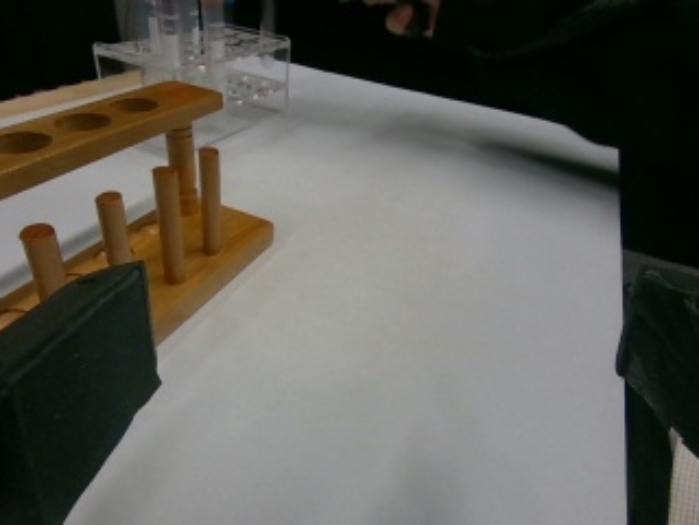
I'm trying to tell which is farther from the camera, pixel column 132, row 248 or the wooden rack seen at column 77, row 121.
pixel column 132, row 248

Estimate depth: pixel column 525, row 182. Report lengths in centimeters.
40.8 centimeters

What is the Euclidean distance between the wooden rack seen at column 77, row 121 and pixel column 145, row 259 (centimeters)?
7.2 centimeters

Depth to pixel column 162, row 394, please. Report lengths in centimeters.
19.3 centimeters

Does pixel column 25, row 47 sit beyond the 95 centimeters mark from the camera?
yep

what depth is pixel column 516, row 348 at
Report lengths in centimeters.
23.8 centimeters

